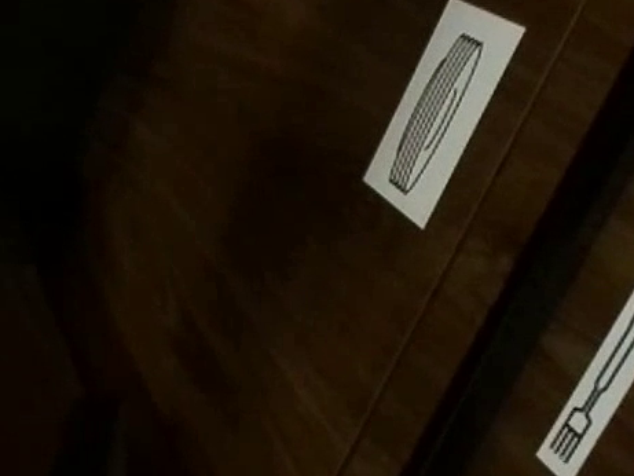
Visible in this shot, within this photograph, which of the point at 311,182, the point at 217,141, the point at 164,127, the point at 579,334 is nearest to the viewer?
the point at 579,334

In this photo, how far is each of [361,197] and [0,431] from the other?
0.231 meters

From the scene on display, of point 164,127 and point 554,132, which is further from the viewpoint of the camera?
point 164,127

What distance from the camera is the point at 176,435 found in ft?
2.017

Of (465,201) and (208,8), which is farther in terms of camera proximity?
(208,8)

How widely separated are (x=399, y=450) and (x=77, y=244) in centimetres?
51.9

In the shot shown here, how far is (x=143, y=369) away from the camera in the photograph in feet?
2.239

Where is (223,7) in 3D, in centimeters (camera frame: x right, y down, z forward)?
(-6.8, -16.3, 73.3)

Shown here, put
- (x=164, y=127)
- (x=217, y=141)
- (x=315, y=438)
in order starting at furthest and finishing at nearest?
(x=164, y=127) → (x=217, y=141) → (x=315, y=438)

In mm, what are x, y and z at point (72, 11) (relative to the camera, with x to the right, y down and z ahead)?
(-232, -213, 953)

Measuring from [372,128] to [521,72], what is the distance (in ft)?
0.341

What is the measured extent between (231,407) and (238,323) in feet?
0.165

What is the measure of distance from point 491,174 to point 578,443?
126mm

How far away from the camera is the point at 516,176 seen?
42.0 centimetres

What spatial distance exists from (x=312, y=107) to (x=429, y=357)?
0.644 feet

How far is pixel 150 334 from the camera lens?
0.689 meters

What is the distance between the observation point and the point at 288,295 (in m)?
0.544

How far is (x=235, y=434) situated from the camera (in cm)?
55.2

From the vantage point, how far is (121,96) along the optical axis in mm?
880

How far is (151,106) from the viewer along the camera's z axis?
805mm

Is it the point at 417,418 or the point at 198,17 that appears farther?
the point at 198,17

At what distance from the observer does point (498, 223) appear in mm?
421

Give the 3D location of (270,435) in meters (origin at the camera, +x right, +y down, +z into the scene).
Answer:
(-0.025, 0.104, 0.522)
